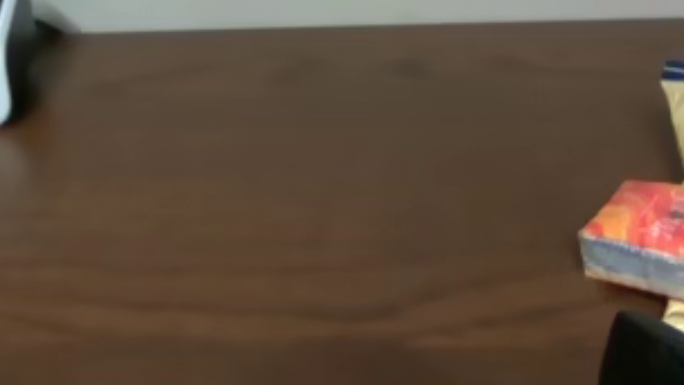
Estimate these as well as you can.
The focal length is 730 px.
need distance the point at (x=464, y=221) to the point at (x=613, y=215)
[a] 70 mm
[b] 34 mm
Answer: [a] 70 mm
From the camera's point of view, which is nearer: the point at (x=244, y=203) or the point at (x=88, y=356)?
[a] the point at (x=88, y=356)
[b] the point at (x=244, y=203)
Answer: [a] the point at (x=88, y=356)
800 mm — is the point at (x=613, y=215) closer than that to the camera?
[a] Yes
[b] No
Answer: [a] Yes
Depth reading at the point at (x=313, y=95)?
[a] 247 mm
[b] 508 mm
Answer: [b] 508 mm
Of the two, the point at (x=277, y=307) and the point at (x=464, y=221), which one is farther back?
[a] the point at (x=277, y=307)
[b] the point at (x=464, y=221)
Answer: [b] the point at (x=464, y=221)
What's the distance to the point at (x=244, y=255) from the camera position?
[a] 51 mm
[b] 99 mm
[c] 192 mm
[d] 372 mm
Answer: [d] 372 mm
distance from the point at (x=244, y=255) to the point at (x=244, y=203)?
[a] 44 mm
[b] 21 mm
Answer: [a] 44 mm
